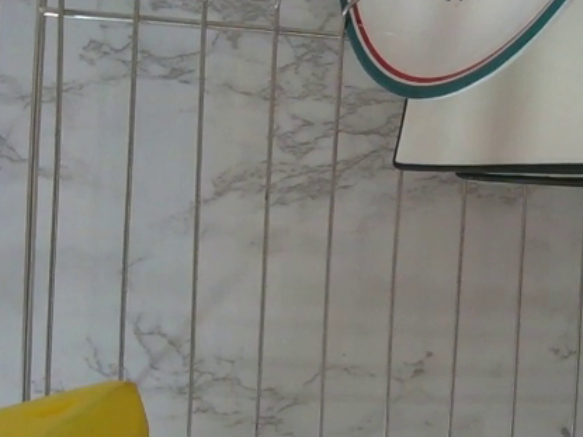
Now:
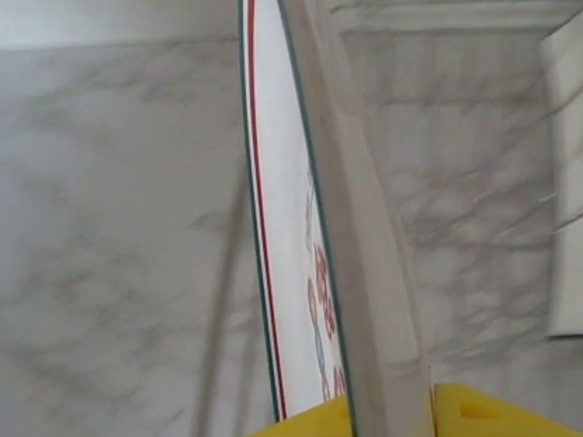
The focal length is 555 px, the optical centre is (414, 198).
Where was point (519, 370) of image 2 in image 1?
[356, 203]
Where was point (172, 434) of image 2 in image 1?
out of view
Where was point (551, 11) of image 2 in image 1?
out of view
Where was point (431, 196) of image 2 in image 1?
out of view
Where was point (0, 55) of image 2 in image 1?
out of view
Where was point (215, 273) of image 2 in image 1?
out of view
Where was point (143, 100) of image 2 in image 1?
out of view
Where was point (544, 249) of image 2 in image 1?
hidden
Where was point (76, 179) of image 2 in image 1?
out of view
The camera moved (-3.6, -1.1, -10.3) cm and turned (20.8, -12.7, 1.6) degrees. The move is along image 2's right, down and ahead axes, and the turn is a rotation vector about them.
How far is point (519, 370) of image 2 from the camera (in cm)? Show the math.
Match in image 1: (356, 203)
Lens distortion: small
Without the rotation = (356, 203) rotated by (-20.8, 12.7, -1.6) degrees = (484, 416)
Disparity in y = 416 − 370 = 46 px
Pixels from centre = 416 − 198 = 218 px
Depth = (focal length × move down − pixels from centre × move ahead) / disparity = (555 × (-1.1) − 218 × (-10.3)) / 46 = (-610.5 − (-2245.4)) / 46 = 1634.9 / 46 = 35.5 cm
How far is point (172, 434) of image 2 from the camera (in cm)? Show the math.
Match in image 1: out of view, so can't triangulate
Estimated depth ≈ 37.6 cm
